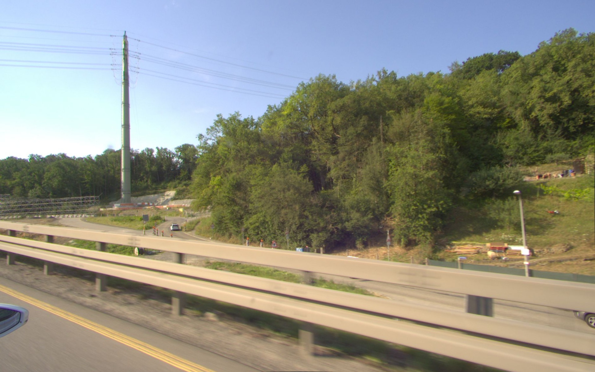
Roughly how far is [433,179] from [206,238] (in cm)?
3926

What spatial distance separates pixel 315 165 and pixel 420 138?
27.4 m

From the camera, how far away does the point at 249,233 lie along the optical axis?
155 feet

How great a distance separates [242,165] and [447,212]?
34.0m

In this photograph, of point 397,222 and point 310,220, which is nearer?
point 397,222

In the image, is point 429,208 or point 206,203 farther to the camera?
point 206,203

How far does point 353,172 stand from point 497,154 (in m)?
23.6

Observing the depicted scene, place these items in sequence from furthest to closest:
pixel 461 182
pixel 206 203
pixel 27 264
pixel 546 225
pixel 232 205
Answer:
pixel 206 203 → pixel 232 205 → pixel 461 182 → pixel 546 225 → pixel 27 264

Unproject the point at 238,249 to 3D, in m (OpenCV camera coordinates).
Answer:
(-8.83, 8.23, 45.17)

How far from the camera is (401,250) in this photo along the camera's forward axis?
35437 millimetres

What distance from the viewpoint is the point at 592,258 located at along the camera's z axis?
1076 inches

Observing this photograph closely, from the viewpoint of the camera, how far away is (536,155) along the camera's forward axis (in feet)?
153

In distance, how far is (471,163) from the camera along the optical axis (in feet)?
166

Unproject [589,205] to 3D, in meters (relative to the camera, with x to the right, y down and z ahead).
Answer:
(29.22, 1.32, 30.49)

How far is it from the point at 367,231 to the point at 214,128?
43.2 meters

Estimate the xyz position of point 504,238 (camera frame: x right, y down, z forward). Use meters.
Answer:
(21.75, 4.74, 31.93)

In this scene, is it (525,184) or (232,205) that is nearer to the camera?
(525,184)

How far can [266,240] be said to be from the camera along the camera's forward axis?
44.4 m

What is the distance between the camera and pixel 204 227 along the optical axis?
63.1 meters

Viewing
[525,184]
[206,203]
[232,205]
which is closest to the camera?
[525,184]

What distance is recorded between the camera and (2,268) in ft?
21.3

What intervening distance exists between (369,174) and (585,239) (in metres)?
21.8

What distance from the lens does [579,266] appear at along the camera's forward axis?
2665 cm
